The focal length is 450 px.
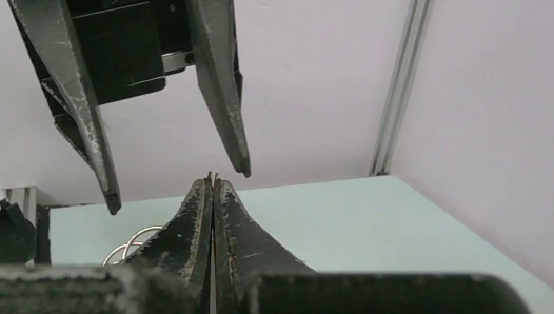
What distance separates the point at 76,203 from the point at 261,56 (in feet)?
1.437

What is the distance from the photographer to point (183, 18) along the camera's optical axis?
0.215 metres

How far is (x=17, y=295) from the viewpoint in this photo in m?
0.032

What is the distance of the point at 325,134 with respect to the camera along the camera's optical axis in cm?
97.7

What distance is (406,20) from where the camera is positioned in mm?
930

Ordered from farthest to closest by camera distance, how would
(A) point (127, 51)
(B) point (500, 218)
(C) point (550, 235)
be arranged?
(B) point (500, 218) > (C) point (550, 235) > (A) point (127, 51)

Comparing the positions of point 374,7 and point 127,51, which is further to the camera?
point 374,7

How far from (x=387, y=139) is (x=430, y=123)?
0.389 ft

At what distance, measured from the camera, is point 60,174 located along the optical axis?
0.763m

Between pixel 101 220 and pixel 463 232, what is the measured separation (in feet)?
2.045

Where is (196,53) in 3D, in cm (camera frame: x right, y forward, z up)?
(-3.7, 20.0, 4.7)

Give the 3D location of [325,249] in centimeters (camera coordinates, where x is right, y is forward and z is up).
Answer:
(7.4, 73.7, -14.4)

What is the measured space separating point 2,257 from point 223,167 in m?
0.509

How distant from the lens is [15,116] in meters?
0.687

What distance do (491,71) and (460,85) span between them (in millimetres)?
64

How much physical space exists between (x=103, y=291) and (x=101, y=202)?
0.853 m

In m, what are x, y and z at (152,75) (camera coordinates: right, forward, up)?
(-0.064, 0.224, 0.042)

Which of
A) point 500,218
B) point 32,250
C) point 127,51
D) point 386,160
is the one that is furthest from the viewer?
point 386,160

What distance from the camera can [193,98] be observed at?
807 millimetres

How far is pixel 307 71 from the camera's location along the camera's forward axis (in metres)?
0.886

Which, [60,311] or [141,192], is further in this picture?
[141,192]

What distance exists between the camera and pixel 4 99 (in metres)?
0.669

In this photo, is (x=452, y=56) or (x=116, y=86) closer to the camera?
(x=116, y=86)
